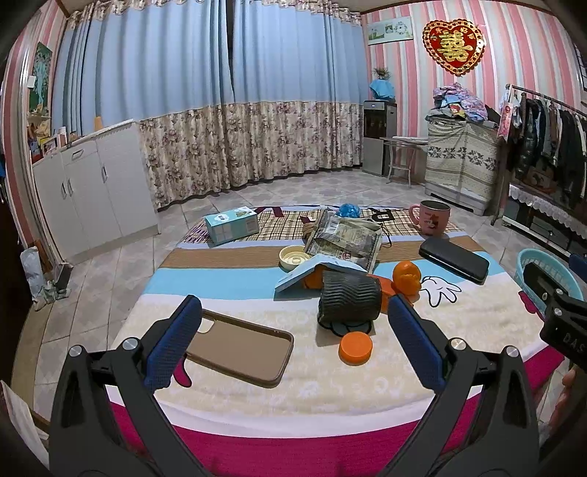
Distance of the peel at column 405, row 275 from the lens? roughly 30 cm
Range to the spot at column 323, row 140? roughly 279 cm
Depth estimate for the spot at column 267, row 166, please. roughly 257 cm
